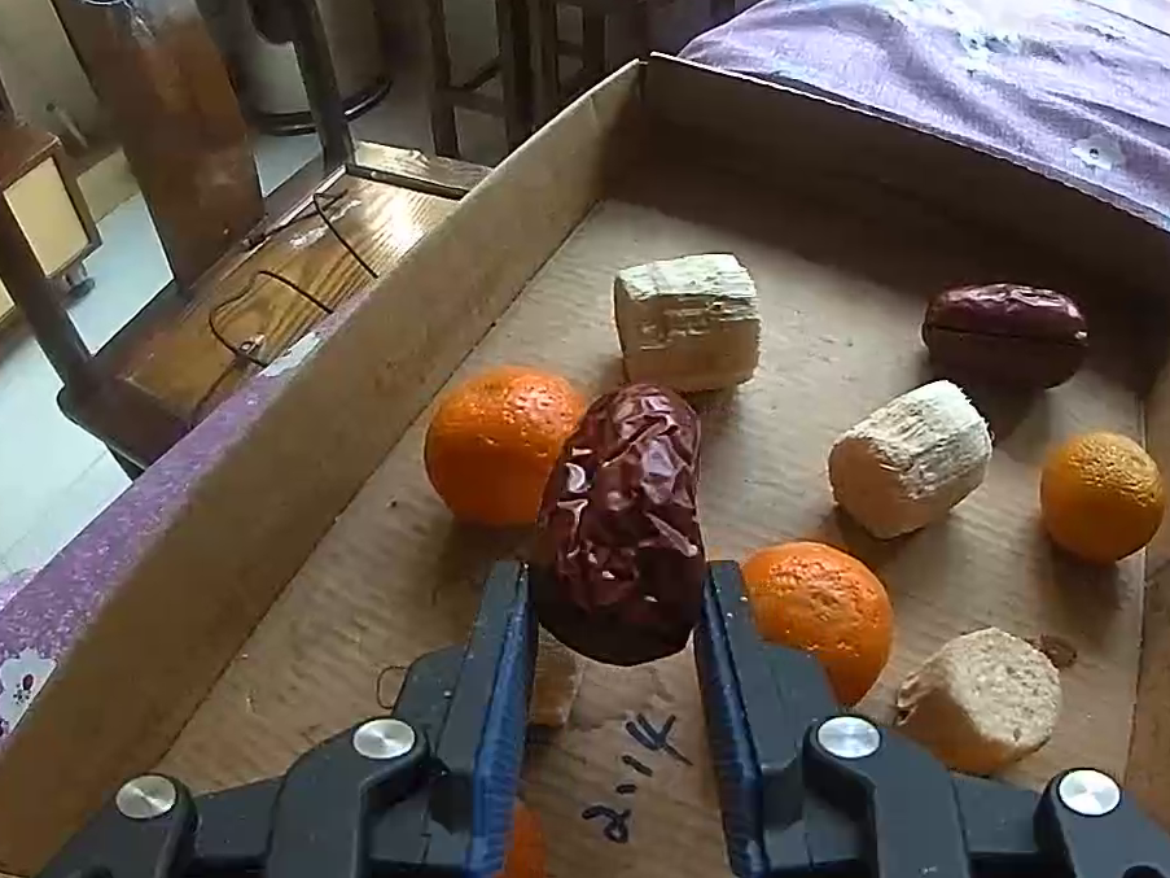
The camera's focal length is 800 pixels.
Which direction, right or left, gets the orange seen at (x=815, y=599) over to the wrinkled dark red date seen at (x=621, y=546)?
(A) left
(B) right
A

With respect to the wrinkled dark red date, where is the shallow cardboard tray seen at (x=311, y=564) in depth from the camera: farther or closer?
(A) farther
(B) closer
A

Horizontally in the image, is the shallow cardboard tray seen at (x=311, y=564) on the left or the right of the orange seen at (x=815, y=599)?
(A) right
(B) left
B

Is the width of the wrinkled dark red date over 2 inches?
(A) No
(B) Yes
A

